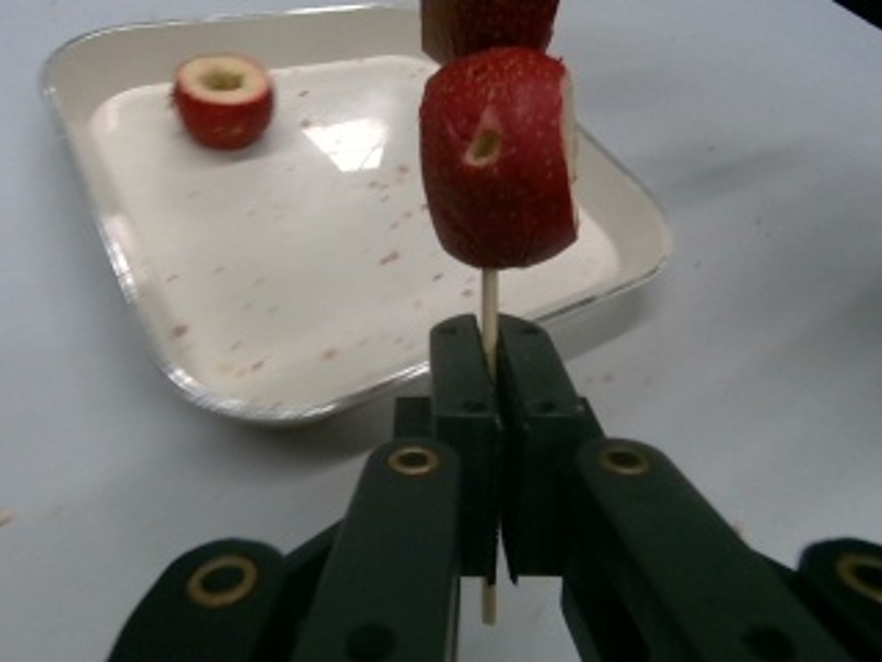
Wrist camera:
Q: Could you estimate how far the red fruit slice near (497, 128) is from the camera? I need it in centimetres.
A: 7.6 centimetres
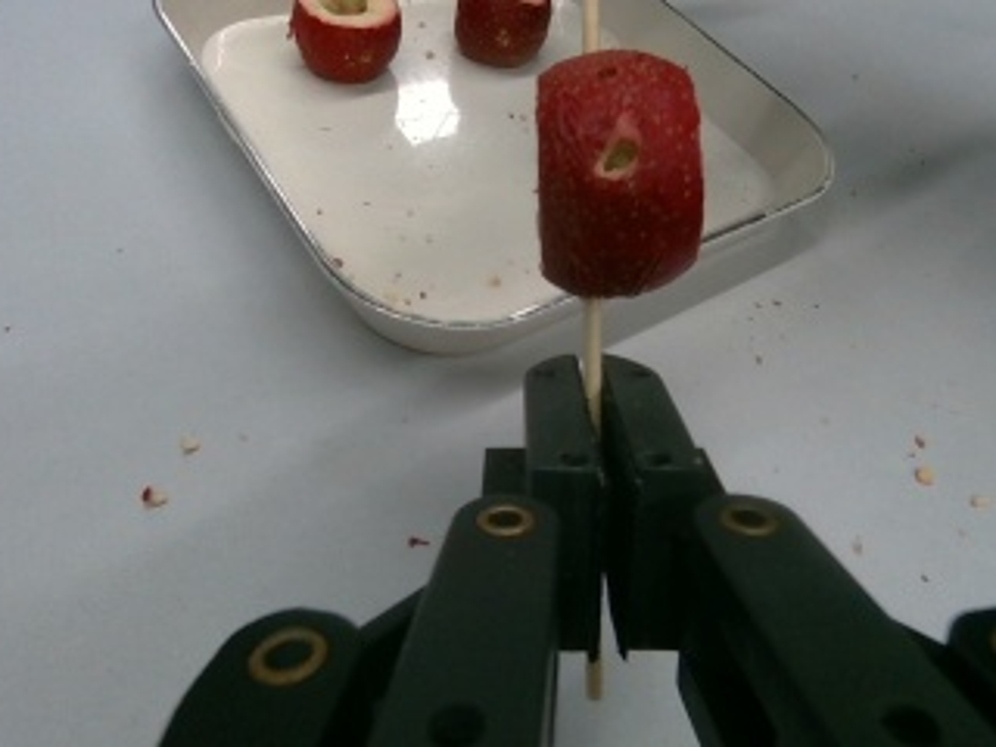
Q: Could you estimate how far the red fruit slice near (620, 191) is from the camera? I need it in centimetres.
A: 7.5 centimetres
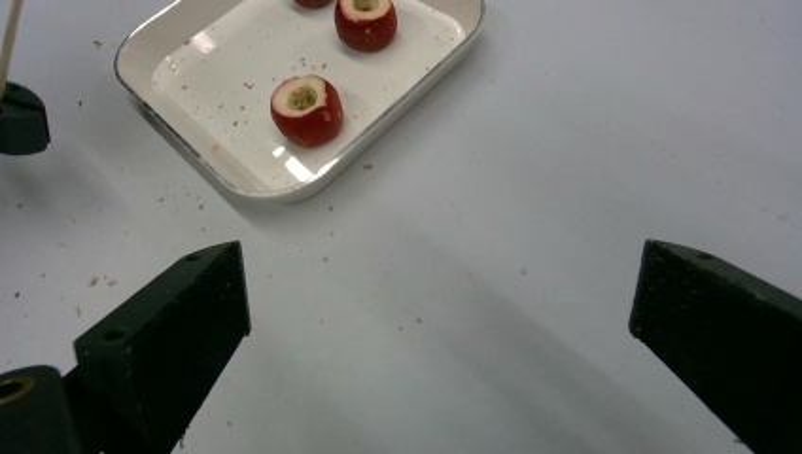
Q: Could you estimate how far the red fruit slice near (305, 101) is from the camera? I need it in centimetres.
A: 18.5 centimetres
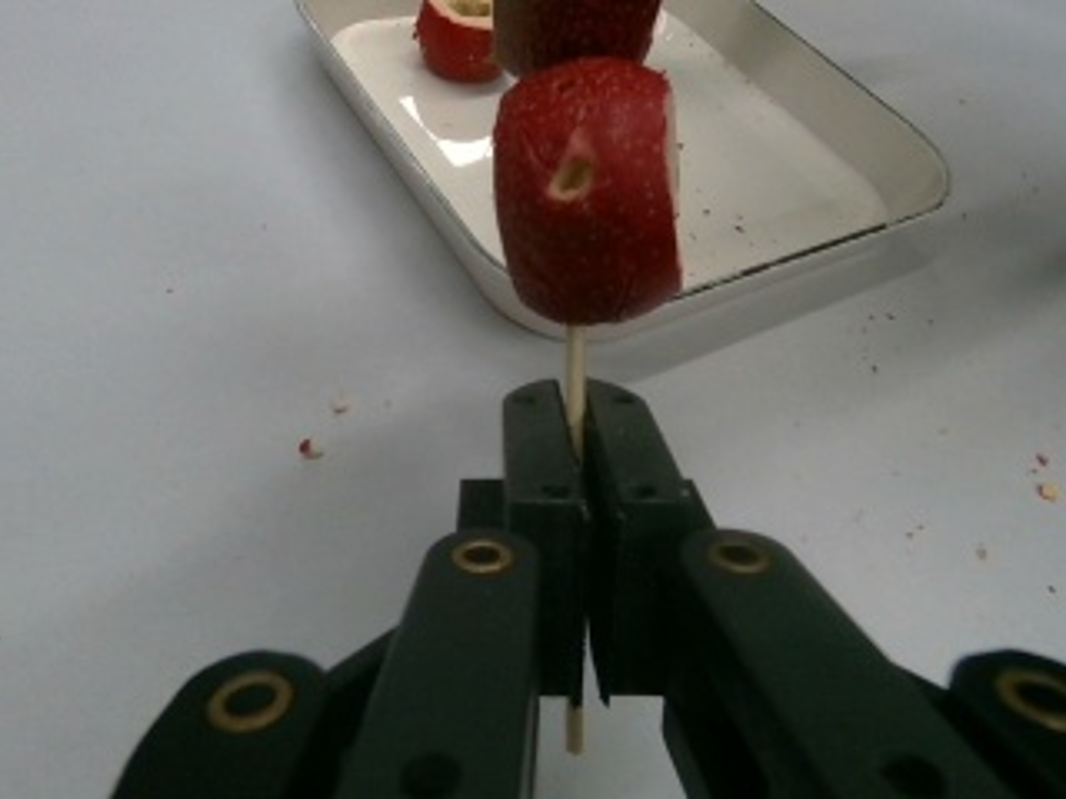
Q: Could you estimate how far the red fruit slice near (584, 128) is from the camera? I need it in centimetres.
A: 7.6 centimetres
